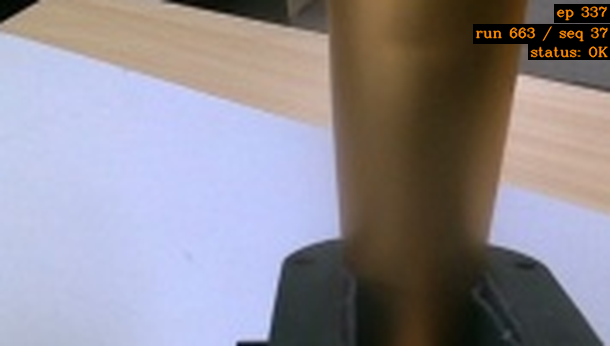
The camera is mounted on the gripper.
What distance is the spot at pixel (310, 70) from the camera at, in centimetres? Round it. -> The spot at pixel (310, 70) appears at a camera distance of 42 cm.
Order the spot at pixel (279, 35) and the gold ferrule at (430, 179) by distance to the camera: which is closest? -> Out of the spot at pixel (279, 35) and the gold ferrule at (430, 179), closest to the camera is the gold ferrule at (430, 179).
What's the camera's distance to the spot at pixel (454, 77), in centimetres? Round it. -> The distance from the camera to the spot at pixel (454, 77) is 8 cm.
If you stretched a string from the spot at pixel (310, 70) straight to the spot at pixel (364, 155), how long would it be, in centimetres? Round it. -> The distance of the spot at pixel (310, 70) from the spot at pixel (364, 155) is about 34 cm.
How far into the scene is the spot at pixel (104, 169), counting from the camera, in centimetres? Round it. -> The spot at pixel (104, 169) has a depth from the camera of 34 cm.
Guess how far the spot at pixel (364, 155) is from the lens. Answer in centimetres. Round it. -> From the lens, the spot at pixel (364, 155) is about 8 cm away.
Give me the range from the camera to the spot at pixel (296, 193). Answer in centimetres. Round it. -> By my estimate, the spot at pixel (296, 193) is 30 cm from the camera.
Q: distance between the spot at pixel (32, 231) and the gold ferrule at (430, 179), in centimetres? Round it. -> The spot at pixel (32, 231) and the gold ferrule at (430, 179) are 27 cm apart.
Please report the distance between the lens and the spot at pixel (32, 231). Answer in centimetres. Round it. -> The spot at pixel (32, 231) has a depth from the camera of 31 cm.
